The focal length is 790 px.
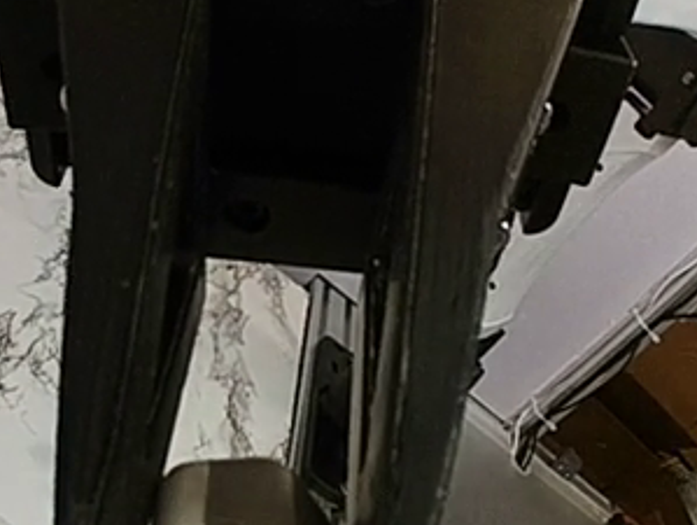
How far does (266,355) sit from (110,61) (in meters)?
0.56

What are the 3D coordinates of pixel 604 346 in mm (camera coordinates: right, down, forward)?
(282, 88, 830)

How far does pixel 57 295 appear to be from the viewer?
1.625ft

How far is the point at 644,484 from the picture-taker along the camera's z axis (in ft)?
6.93

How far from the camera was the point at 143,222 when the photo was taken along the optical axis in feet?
0.24

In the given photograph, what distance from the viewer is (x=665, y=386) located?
2.24m

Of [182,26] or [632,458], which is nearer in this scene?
[182,26]

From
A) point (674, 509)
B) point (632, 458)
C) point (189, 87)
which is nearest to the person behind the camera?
point (189, 87)

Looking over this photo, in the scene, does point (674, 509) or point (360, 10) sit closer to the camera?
point (360, 10)

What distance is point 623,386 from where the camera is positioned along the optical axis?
2.19 meters

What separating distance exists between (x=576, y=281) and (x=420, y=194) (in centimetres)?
76.9

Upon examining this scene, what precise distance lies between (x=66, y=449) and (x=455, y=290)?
3.8cm

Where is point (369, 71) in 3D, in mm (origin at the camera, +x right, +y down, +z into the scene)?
(3, -29, 117)

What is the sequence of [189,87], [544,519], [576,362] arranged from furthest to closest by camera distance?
[576,362]
[544,519]
[189,87]

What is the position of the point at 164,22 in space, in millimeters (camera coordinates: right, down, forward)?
(-20, -27, 83)

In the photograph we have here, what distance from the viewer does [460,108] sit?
8.2 centimetres

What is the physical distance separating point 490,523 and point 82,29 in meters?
0.67

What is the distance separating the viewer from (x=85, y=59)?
8.0cm

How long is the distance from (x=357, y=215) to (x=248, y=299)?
1.808ft

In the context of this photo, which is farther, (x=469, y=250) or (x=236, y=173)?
(x=236, y=173)

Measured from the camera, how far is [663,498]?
79.40 inches

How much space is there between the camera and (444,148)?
80mm
